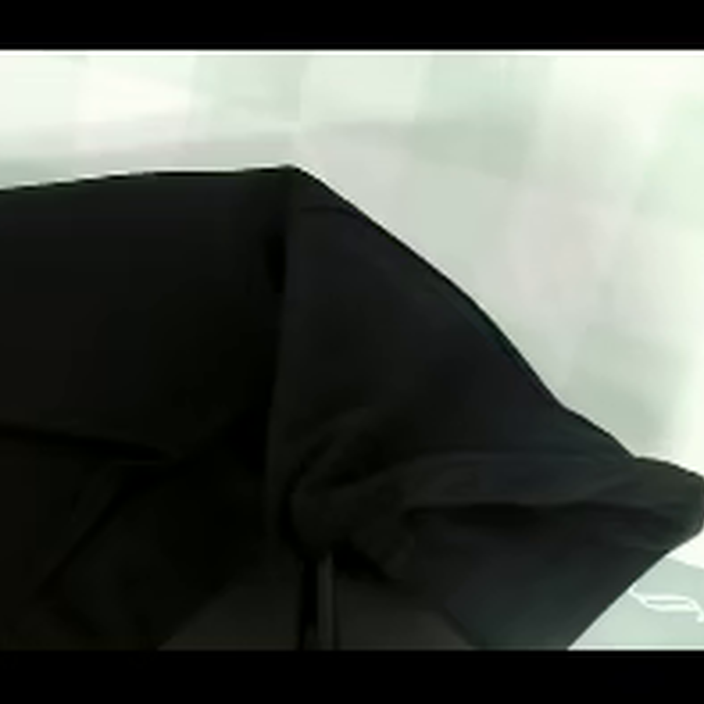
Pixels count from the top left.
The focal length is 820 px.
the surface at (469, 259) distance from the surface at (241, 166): 9 cm
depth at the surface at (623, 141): 28 cm
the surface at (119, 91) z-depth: 30 cm
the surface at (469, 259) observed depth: 30 cm
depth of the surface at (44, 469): 31 cm
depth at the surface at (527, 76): 28 cm
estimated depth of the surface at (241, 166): 30 cm
